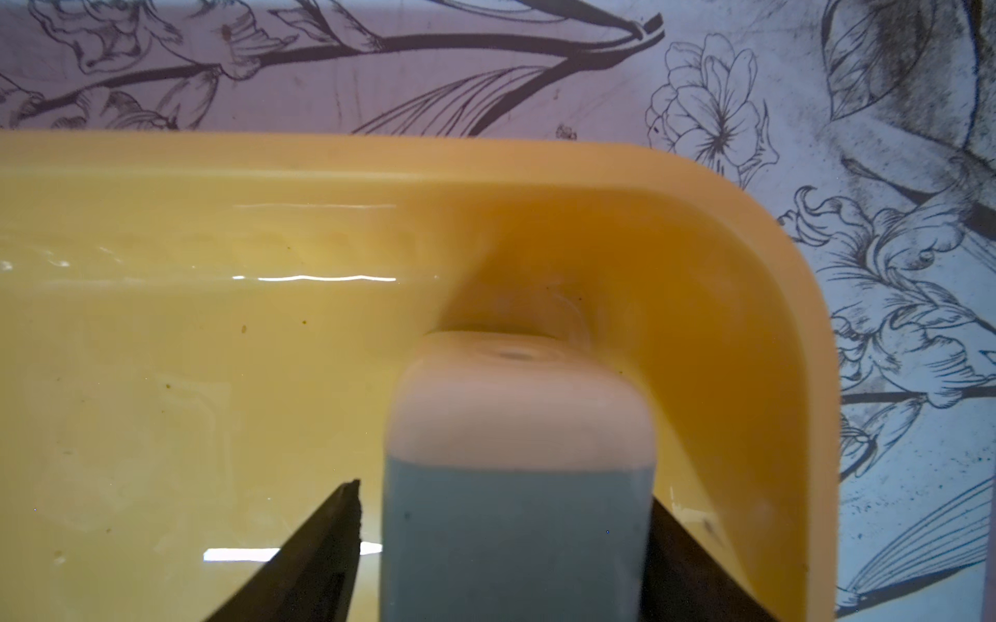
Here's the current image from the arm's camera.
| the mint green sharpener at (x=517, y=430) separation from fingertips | 5cm |
